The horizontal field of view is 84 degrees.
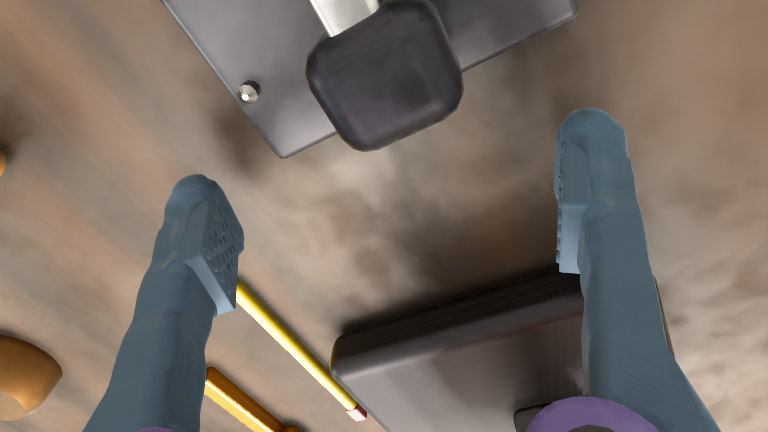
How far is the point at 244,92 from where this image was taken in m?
0.124

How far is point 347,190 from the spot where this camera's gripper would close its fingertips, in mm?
29

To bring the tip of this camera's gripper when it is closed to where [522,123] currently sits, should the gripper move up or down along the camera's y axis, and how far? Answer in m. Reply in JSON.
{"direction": "up", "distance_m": 0.019}

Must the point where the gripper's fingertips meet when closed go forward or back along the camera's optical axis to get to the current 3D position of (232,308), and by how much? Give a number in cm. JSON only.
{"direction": "back", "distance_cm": 1.8}

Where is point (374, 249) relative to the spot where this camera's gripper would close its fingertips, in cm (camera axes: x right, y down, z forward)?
(-0.4, 2.5, 4.2)

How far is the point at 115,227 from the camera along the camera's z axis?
0.179 metres

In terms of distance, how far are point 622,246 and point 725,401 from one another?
21.5 centimetres

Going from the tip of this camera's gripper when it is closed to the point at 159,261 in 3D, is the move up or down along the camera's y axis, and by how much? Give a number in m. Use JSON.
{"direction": "down", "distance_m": 0.023}

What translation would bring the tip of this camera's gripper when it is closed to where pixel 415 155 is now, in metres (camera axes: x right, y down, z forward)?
(0.011, -0.010, 0.015)

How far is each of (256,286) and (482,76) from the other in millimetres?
132

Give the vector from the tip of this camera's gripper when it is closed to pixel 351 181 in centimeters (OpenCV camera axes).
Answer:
(-1.2, -0.2, 2.3)

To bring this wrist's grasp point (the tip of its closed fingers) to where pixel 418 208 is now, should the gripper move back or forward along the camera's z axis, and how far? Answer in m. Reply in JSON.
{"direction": "forward", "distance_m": 0.028}

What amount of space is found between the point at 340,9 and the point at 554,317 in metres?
0.129

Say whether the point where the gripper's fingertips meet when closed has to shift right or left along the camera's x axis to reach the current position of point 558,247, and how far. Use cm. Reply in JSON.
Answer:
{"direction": "right", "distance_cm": 4.1}

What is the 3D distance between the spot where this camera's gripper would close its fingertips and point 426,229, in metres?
0.041

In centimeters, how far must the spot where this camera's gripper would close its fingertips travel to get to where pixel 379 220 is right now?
3.5

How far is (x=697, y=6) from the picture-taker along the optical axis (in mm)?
117

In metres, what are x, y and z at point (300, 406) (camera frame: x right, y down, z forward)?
(-0.050, 0.113, 0.253)

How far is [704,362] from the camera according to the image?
0.676 ft

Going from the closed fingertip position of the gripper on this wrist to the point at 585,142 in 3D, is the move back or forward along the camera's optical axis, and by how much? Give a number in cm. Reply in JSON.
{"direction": "back", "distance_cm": 2.8}
